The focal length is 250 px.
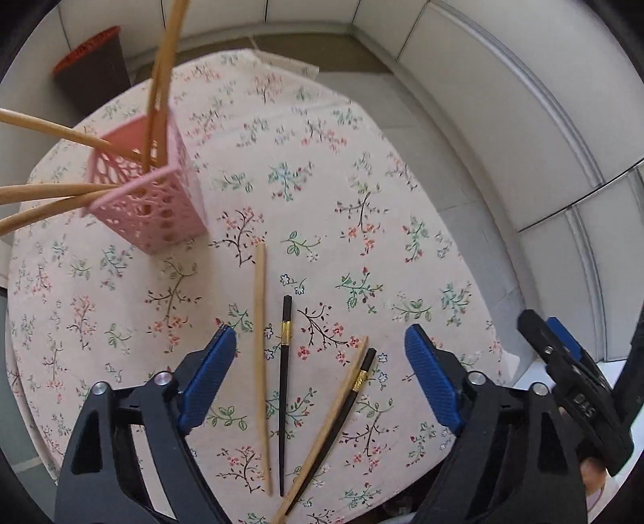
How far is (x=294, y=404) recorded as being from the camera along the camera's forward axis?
186 millimetres

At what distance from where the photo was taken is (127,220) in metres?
0.136

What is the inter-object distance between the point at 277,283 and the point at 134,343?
150 millimetres

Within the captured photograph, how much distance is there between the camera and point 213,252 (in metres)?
0.207

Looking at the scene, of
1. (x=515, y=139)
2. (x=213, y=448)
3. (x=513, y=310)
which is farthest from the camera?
(x=513, y=310)

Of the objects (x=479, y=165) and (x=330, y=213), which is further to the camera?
(x=479, y=165)

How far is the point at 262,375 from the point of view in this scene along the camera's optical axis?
185 millimetres

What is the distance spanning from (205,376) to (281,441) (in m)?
0.147

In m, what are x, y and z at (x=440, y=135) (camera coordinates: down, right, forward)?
(-0.437, 0.403, 0.697)

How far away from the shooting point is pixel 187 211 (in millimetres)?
166

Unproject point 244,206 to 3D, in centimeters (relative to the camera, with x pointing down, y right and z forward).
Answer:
(-5.4, -7.3, 22.4)

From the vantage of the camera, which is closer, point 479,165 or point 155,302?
point 155,302

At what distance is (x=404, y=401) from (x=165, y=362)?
222 mm

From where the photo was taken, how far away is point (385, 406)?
198 mm

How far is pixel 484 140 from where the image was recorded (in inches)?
20.89

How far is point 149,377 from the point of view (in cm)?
16.5

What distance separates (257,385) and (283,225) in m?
0.144
